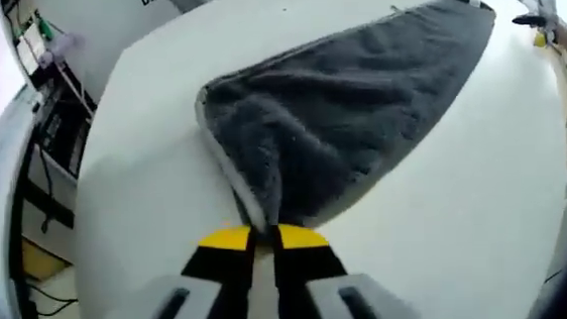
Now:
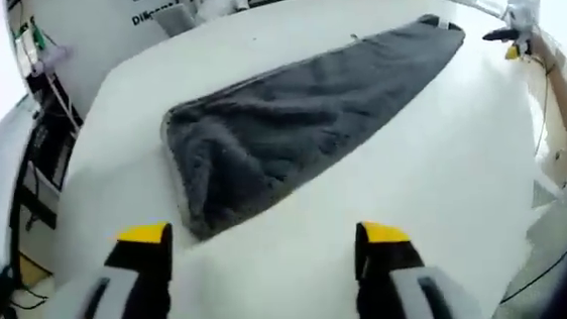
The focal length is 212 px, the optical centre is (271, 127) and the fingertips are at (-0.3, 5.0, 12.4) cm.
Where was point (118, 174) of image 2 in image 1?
[146, 163]
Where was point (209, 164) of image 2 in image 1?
[278, 157]
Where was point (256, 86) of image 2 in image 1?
[306, 57]
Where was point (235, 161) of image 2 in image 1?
[309, 151]
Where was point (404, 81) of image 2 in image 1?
[456, 59]
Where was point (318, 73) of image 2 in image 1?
[371, 45]
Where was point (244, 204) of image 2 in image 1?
[325, 204]
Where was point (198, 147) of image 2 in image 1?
[258, 136]
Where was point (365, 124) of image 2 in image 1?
[436, 106]
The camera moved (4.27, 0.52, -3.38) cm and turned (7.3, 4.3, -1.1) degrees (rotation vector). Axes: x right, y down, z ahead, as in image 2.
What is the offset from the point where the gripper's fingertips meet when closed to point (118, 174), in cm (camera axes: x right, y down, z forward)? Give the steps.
Same point in image 1: (146, 163)
Lens distortion: too large to triangulate
Estimated depth ~ 21.8 cm
Right of the camera ~ -19.8 cm
Down from the camera ~ 6.1 cm
Offset = (right, down, depth) - fingertips = (-19.8, 6.1, 21.8) - (-0.3, 5.0, 12.4) = (-19.5, 1.1, 9.4) cm
Between the fingers? no
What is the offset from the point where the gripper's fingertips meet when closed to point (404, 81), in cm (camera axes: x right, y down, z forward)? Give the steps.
Same point in image 1: (456, 59)
Lens distortion: too large to triangulate
Estimated depth ~ 23.3 cm
Right of the camera ~ 17.4 cm
Down from the camera ~ -6.0 cm
Offset = (right, down, depth) - fingertips = (17.4, -6.0, 23.3) - (-0.3, 5.0, 12.4) = (17.7, -11.0, 10.9) cm
Between the fingers? no
